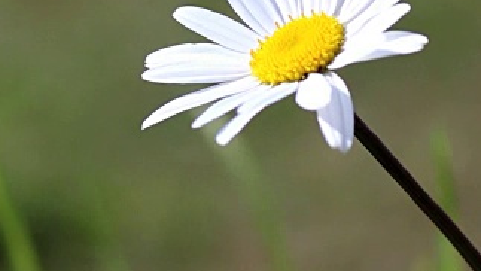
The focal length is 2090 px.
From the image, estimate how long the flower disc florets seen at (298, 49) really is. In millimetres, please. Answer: 13 millimetres.
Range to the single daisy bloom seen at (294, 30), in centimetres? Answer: 27.5 centimetres.
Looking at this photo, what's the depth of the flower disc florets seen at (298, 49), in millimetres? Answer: 269 millimetres.
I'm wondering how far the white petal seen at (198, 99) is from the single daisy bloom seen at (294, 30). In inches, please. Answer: 0.8 inches.
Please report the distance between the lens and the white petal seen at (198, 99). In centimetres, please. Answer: 26.3 centimetres.
